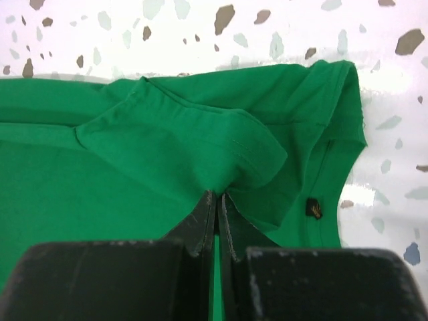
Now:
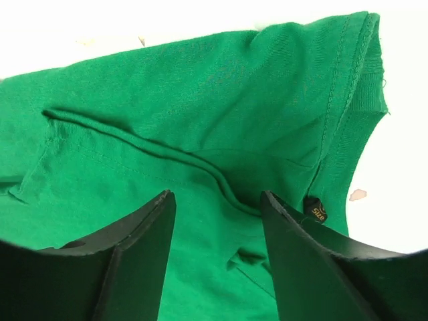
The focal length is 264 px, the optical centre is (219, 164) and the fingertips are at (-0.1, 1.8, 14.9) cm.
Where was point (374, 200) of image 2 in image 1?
[358, 210]
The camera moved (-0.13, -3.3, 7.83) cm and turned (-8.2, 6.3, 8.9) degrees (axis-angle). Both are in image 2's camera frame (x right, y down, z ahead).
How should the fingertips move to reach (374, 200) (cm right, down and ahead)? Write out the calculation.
Match in image 1: (358, 210)
Lens distortion: small
With the camera's turn undone = (358, 210) rotated by (8.2, -6.3, -8.9) degrees = (324, 152)
Disparity in x = 324 - 374 = -50 px
Pixels from centre = 324 - 219 = 105 px
Depth = (focal length × move right - pixels from centre × move ahead) / disparity = (264 × (-0.13) - 105 × 7.83) / (-50) = (-34.32 - 822.15) / (-50) = -856.47 / (-50) = 17.1 cm
Right of the camera = (x - centre x) × depth / focal length = (374 - 219) × 17.1 / 264 = 10.0 cm
Down from the camera = (y - centre y) × depth / focal length = (200 - 164) × 17.1 / 264 = 2.3 cm
From the fingertips = (right, down, depth) - fingertips = (10.0, 2.3, 17.1) - (-0.1, 1.8, 14.9) = (10.1, 0.5, 2.2) cm
Would the fingertips close on that exact spot? no
